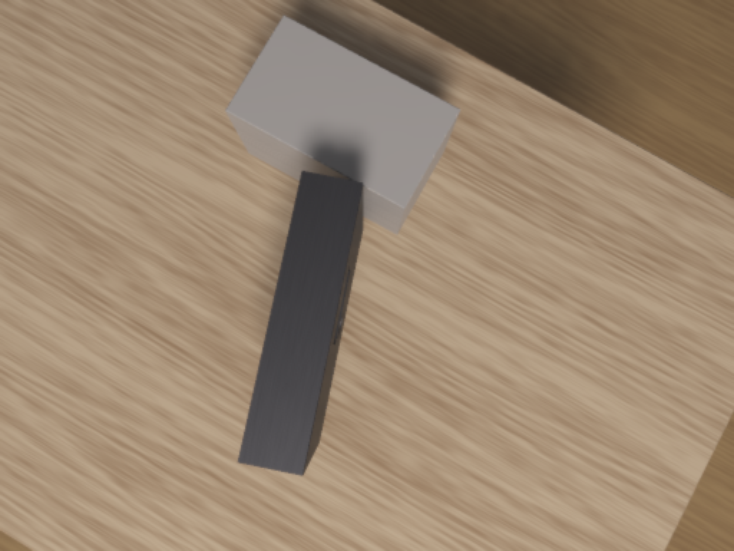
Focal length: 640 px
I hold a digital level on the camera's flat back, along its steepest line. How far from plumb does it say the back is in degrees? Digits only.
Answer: 83
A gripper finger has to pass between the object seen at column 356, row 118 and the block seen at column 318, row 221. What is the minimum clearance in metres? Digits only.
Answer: 0.01
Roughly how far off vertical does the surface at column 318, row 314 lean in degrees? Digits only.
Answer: 90
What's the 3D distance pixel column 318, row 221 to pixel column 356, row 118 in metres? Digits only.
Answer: 0.10
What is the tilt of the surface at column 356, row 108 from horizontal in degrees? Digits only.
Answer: 0
